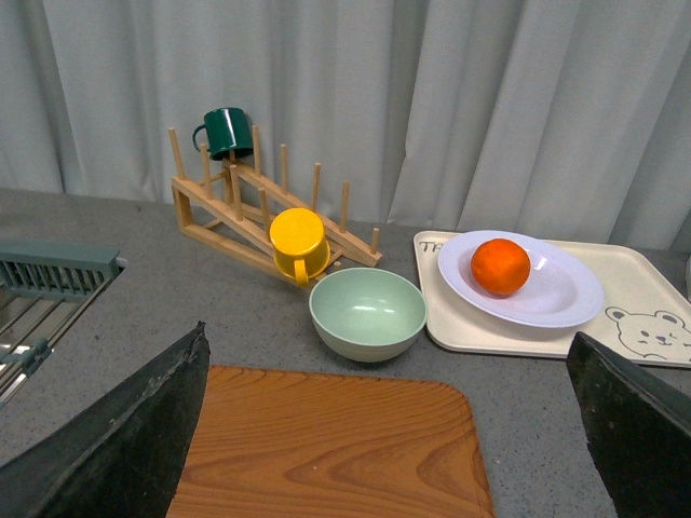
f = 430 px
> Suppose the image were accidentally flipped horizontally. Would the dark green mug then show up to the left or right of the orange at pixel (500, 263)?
Right
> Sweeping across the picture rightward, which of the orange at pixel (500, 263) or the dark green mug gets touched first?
The dark green mug
